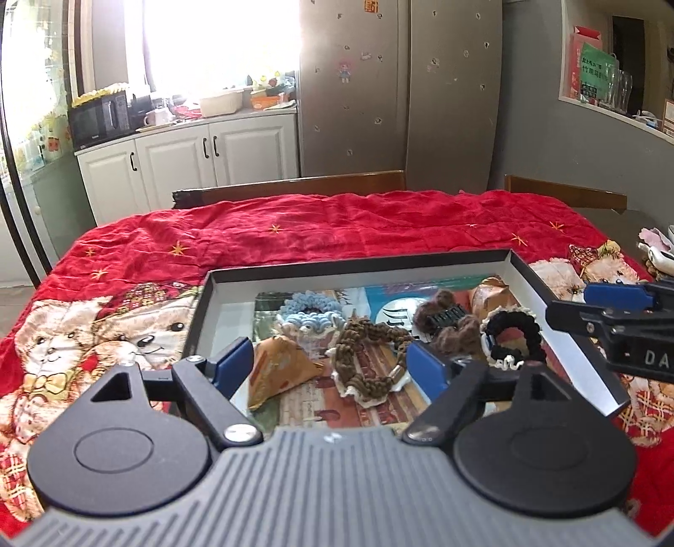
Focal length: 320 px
Along the viewing direction, how far away is the spot at x=549, y=347, in mm?
Answer:
Estimated at 233 mm.
i need the depth for the spot at x=188, y=82
Give it in mm.
Answer:
Looks like 1629 mm.
Does the spot at x=351, y=168 lie beyond 800 mm of the camera?
Answer:
Yep
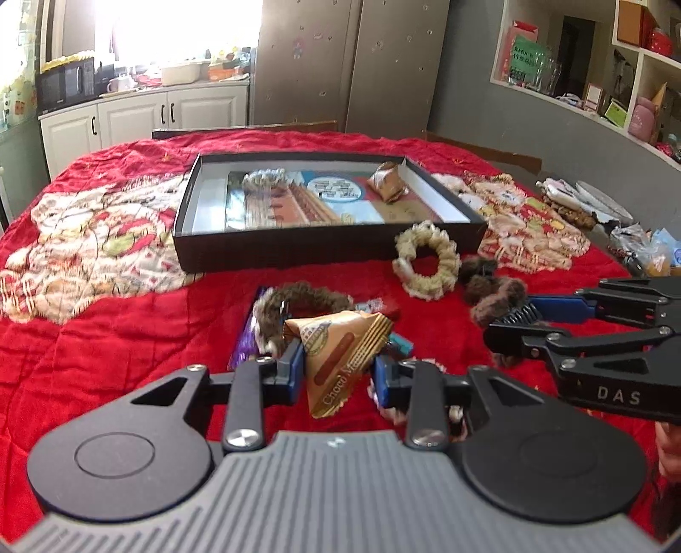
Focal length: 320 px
Along the viewing direction, how far away is the spot at x=373, y=266, in mm?
Answer:
Estimated at 304 mm.
i need the depth for the spot at x=420, y=180
Give it in mm.
Answer:
Looks like 452 mm.
Does the spot at x=589, y=273 lie beyond 200 mm of the camera?
Answer:
Yep
